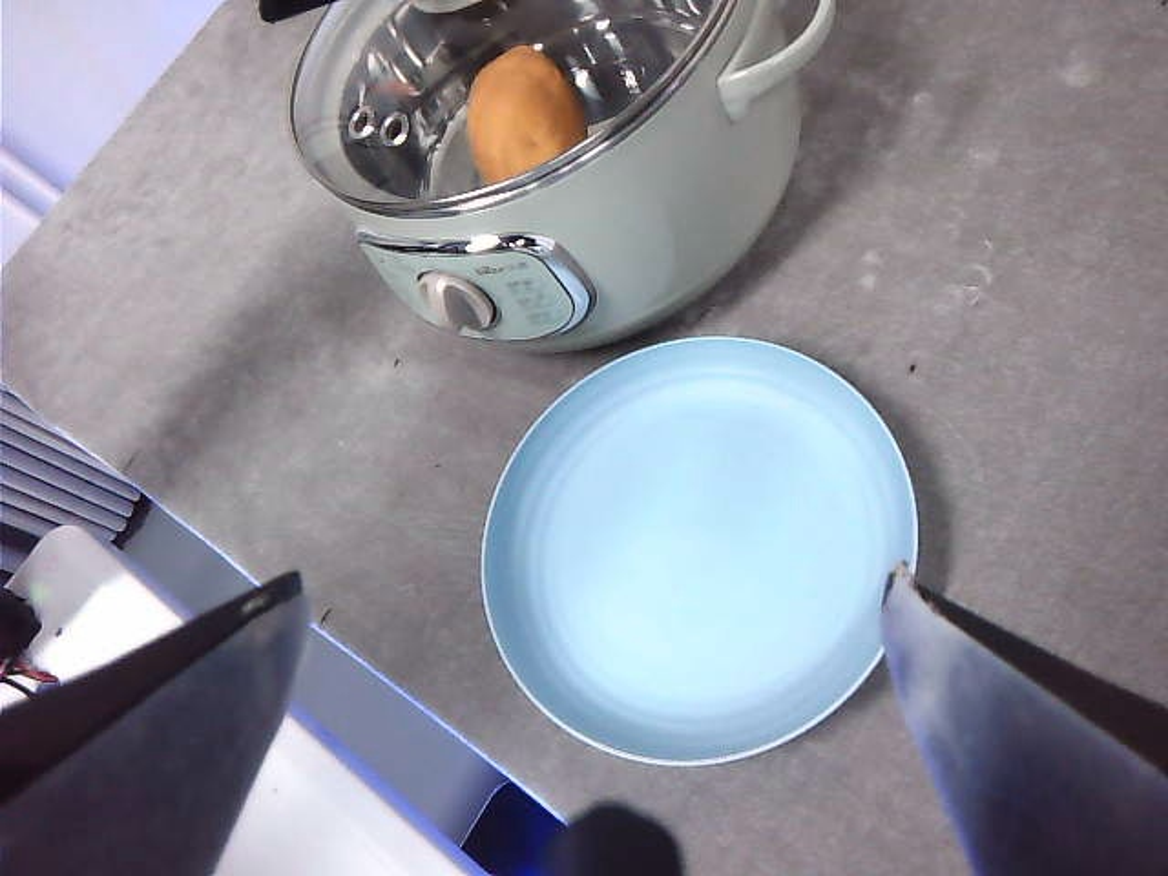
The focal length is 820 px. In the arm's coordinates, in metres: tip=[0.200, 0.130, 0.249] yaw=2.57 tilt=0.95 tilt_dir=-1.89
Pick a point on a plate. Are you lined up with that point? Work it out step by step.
Plate: pixel (703, 515)
Where the gripper would land if it went straight down: (788, 795)
Gap right in the picture ≈ -0.025 m
Gap up in the picture ≈ 0.122 m
Picture right, in the arm's axes = (cos(yaw), sin(yaw)) = (cos(2.57), sin(2.57)) = (-0.841, 0.541)
Picture up, in the arm's axes = (-sin(yaw), cos(yaw)) = (-0.541, -0.841)
Move = gap right × picture right + gap up × picture up = -0.025 × (-0.841, 0.541) + 0.122 × (-0.541, -0.841) = (-0.045, -0.116) m
New position = tip + move = (0.200, 0.130) + (-0.045, -0.116) = (0.155, 0.014) m
Length of the move = √((-0.045)² + (-0.116)²) = 0.124 m
Lined up (within 0.02 m)? 0.124 ≥ 0.02, so no
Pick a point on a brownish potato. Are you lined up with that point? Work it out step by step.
Brownish potato: pixel (524, 114)
Where the gripper would land if it went straight down: (788, 795)
Gap right in the picture ≈ -0.083 m
Gap up in the picture ≈ 0.305 m
Picture right, in the arm's axes = (cos(yaw), sin(yaw)) = (cos(2.57), sin(2.57)) = (-0.841, 0.541)
Picture up, in the arm's axes = (-sin(yaw), cos(yaw)) = (-0.541, -0.841)
Move = gap right × picture right + gap up × picture up = -0.083 × (-0.841, 0.541) + 0.305 × (-0.541, -0.841) = (-0.095, -0.301) m
New position = tip + move = (0.200, 0.130) + (-0.095, -0.301) = (0.105, -0.171) m
Length of the move = √((-0.095)² + (-0.301)²) = 0.316 m
Lined up (within 0.02 m)? 0.316 ≥ 0.02, so no
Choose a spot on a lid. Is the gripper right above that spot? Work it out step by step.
Lid: pixel (387, 72)
Where the gripper would land if it went straight down: (788, 795)
Gap right in the picture ≈ -0.170 m
Gap up in the picture ≈ 0.371 m
Picture right, in the arm's axes = (cos(yaw), sin(yaw)) = (cos(2.57), sin(2.57)) = (-0.841, 0.541)
Picture up, in the arm's axes = (-sin(yaw), cos(yaw)) = (-0.541, -0.841)
Move = gap right × picture right + gap up × picture up = -0.170 × (-0.841, 0.541) + 0.371 × (-0.541, -0.841) = (-0.058, -0.404) m
New position = tip + move = (0.200, 0.130) + (-0.058, -0.404) = (0.142, -0.274) m
Length of the move = √((-0.058)² + (-0.404)²) = 0.408 m
Lined up (within 0.02 m)? 0.408 ≥ 0.02, so no
